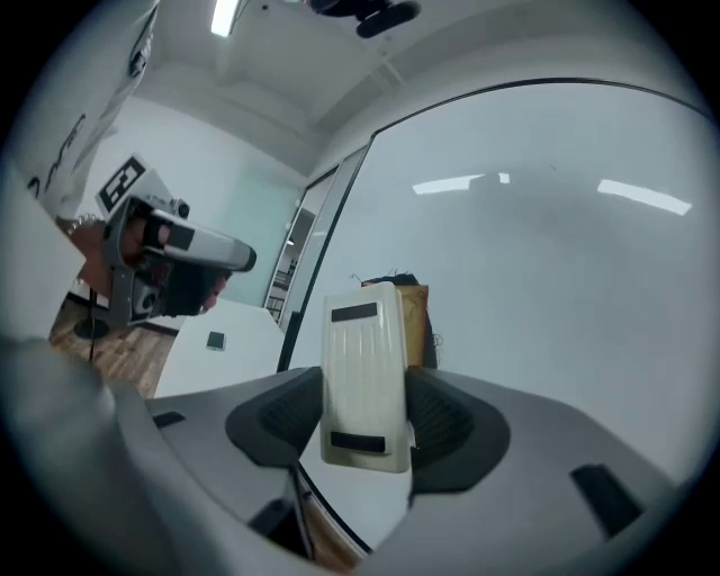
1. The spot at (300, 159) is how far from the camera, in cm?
Roughly 185.9 cm.
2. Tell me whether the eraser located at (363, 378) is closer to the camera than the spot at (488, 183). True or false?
True.
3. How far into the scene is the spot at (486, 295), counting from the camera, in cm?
Roughly 14.5 cm.
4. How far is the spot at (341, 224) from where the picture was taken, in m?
Roughly 0.384 m.
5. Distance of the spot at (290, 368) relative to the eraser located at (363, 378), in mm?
Roughly 368 mm.
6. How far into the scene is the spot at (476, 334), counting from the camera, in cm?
Roughly 14.3 cm.
